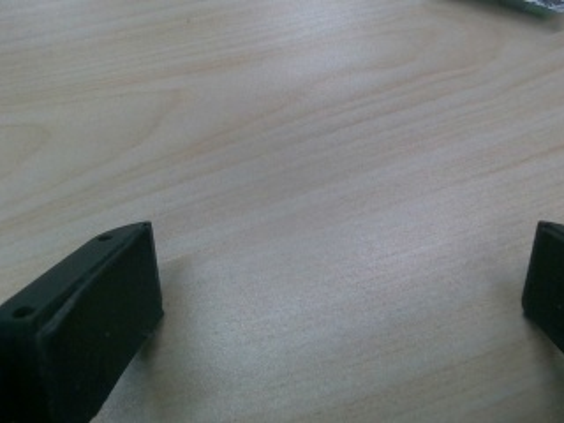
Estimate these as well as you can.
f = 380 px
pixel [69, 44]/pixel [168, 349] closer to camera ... pixel [168, 349]
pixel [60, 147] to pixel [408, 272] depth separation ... 0.025 m
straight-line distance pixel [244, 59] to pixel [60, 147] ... 0.070 m
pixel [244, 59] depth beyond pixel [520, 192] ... 0.030 m
